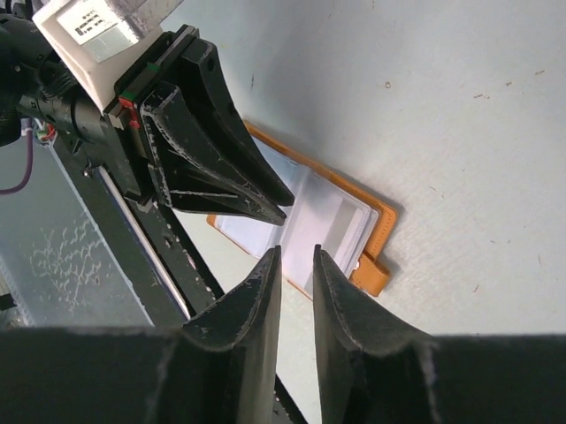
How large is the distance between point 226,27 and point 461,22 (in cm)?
18.6

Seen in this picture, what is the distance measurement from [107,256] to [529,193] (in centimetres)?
46.9

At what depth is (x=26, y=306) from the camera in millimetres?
708

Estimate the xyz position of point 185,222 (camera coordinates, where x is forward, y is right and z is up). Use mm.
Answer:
(399, -100, -10)

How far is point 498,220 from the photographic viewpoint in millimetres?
224

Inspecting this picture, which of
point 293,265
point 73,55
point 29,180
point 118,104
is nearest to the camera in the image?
point 73,55

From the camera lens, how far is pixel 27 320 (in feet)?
2.355

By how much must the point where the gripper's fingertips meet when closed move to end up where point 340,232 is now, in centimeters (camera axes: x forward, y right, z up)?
(12.8, 3.7, 0.2)

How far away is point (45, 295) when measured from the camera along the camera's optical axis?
643 mm

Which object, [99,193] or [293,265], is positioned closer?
[293,265]

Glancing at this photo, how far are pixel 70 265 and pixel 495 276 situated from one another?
0.557 metres

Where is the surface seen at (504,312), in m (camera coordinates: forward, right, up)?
(0.232, 0.139, -0.063)

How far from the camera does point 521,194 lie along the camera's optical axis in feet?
0.701

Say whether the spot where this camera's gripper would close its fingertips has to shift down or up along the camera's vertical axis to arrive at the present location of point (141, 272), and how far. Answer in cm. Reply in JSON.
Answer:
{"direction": "down", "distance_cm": 5.5}

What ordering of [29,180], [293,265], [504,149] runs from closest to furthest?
[504,149]
[293,265]
[29,180]

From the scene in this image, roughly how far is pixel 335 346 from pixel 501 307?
0.687 ft

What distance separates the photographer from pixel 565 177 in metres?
0.199

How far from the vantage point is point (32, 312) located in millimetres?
694

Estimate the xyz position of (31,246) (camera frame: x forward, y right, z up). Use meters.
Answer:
(0.638, -0.411, -0.057)

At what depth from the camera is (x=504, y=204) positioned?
0.220 metres

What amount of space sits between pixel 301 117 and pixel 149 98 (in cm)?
13.0

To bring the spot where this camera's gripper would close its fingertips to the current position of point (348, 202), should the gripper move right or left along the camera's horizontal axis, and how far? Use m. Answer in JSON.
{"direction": "right", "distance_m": 0.041}

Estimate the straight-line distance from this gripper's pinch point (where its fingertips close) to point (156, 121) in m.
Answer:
0.099

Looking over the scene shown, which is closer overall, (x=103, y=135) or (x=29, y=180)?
(x=103, y=135)

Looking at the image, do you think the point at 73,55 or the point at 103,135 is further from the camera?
the point at 103,135

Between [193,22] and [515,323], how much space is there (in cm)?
34.3

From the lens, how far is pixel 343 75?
264mm
